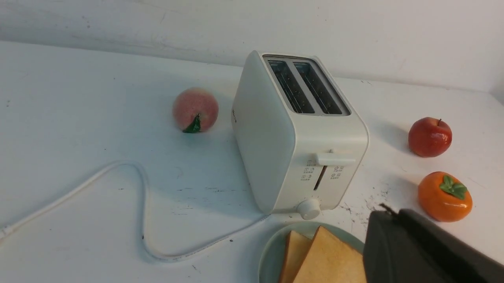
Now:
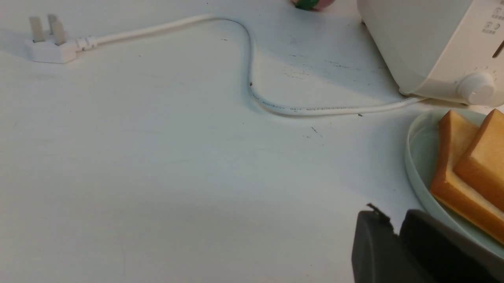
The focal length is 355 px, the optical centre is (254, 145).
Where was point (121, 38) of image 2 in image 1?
[32, 214]
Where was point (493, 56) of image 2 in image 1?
[314, 189]
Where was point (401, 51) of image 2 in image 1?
[257, 182]
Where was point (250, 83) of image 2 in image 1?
[142, 236]
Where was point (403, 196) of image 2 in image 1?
out of view
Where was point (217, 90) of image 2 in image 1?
[117, 248]
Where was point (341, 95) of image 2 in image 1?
[217, 224]
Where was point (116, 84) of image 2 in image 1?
[33, 267]
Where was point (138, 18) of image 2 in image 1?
[45, 184]
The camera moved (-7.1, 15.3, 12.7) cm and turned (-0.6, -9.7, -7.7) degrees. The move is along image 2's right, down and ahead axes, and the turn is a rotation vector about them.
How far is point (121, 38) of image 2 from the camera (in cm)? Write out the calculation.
Match in image 1: (32, 214)
Lens distortion: small
With the camera's turn undone = (32, 214) rotated by (0.6, 9.7, 7.7) degrees = (102, 181)
Parallax in y = 181 - 38 = 143 px
Pixels from centre = 181 - 145 = 36 px
Depth = (focal length × move down - pixels from centre × move ahead) / parallax = (355 × 15.3 - 36 × 12.7) / 143 = (5431.5 - 457.2) / 143 = 4974.3 / 143 = 34.8 cm
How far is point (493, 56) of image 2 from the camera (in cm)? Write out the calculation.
Match in image 1: (314, 189)
Lens distortion: small
With the camera's turn undone = (314, 189) rotated by (0.6, 9.7, 7.7) degrees = (371, 199)
Parallax in y = 199 - 56 = 143 px
Pixels from centre = 199 - 145 = 54 px
Depth = (focal length × move down - pixels from centre × move ahead) / parallax = (355 × 15.3 - 54 × 12.7) / 143 = (5431.5 - 685.8) / 143 = 4745.7 / 143 = 33.2 cm
